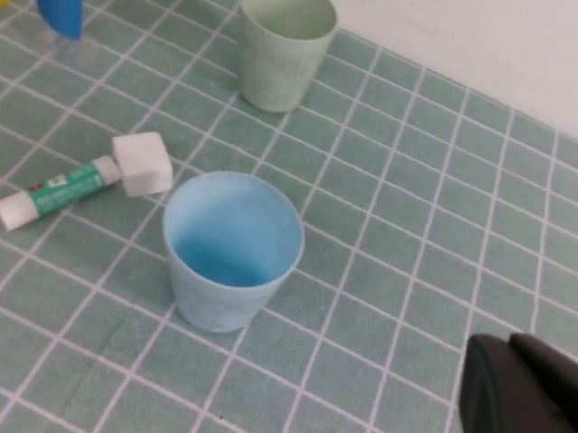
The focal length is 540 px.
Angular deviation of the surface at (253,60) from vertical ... 11 deg
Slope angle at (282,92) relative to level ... 81 deg
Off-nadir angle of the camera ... 38 deg
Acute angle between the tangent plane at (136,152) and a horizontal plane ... 6 deg
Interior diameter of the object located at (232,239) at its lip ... 74 millimetres
